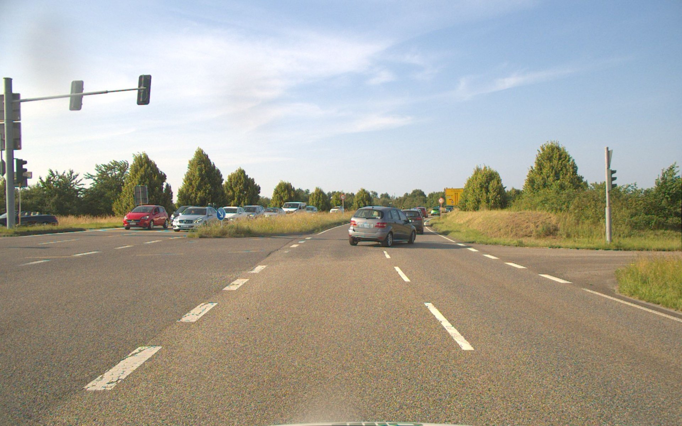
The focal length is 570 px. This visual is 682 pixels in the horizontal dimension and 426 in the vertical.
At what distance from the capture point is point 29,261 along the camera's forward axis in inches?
609

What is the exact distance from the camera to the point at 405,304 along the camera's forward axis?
9.29 meters

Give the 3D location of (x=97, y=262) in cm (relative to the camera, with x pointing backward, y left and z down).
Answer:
(-1543, 672, 136)

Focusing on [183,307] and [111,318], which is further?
[183,307]

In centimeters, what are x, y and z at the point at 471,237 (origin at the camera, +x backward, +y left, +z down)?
(-2877, -626, 132)

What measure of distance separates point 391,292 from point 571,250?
14458 millimetres

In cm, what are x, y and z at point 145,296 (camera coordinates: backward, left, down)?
(-964, 338, 140)

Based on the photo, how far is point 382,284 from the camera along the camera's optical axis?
38.2 ft

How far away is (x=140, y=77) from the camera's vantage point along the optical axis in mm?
27954

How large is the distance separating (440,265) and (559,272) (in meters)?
3.08

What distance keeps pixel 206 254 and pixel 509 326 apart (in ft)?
41.9

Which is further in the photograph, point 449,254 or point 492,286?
point 449,254

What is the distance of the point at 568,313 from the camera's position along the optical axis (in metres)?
8.73

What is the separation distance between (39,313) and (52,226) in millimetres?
26598

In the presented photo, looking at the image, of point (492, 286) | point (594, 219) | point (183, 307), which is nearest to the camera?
point (183, 307)

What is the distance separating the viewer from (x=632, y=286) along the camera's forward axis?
11120 millimetres

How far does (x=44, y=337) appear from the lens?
263 inches

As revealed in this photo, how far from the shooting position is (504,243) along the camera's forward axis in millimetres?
26219

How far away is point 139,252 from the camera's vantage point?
18748 mm

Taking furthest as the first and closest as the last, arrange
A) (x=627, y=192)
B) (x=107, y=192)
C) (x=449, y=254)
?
(x=107, y=192) > (x=627, y=192) > (x=449, y=254)

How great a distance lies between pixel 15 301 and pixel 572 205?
28106mm

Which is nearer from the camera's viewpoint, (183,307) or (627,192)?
(183,307)

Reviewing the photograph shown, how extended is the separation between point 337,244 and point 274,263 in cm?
876
